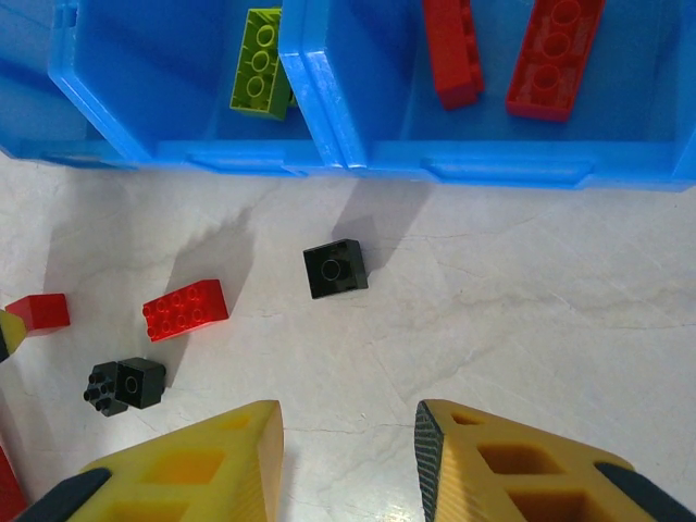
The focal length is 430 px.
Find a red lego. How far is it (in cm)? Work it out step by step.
Position in the image: (561, 29)
Endpoints: (522, 46), (584, 65)
Size in the image = sqrt((584 - 522)**2 + (65 - 46)**2) = 65 px
True size ~ 3.2 cm
Distance = focal length * true size / size in the image = 430 * 3.2 / 65 = 21.2 cm
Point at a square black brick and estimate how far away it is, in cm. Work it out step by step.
Position in the image: (334, 265)
Endpoints: (308, 273), (362, 262)
Size in the image = sqrt((362 - 308)**2 + (273 - 262)**2) = 55 px
True size ~ 3.5 cm
Distance = focal length * true size / size in the image = 430 * 3.5 / 55 = 27.4 cm
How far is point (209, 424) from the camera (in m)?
0.08
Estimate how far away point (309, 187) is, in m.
0.29
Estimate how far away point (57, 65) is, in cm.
23.2
